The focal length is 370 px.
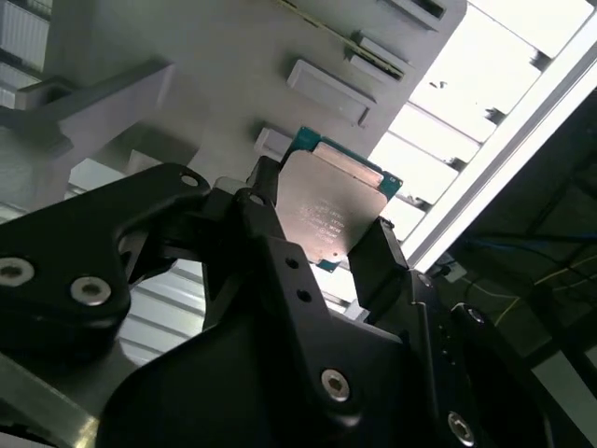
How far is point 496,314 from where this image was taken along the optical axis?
57.84 inches

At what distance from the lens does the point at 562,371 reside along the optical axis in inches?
59.02

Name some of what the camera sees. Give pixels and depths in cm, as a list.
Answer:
- cpu (332, 208): 14.3 cm

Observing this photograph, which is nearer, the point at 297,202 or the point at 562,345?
the point at 297,202

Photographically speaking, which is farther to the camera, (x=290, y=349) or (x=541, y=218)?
(x=541, y=218)

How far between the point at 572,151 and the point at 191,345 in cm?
133.1

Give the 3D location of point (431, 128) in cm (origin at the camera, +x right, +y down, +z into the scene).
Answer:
(9.4, -6.5, 25.6)

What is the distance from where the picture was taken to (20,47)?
23.6cm

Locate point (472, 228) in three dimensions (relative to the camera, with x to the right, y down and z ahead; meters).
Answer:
(0.584, 0.020, 1.225)

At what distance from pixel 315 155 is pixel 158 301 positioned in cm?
28.2

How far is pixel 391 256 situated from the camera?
129mm

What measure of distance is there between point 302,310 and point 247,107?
0.656 ft

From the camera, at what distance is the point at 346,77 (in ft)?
0.766

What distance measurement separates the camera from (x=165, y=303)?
356mm

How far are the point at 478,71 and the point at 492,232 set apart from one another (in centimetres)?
112.1

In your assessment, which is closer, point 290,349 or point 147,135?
point 290,349

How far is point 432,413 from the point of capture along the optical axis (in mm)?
66

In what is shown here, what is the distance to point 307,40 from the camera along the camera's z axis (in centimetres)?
22.4
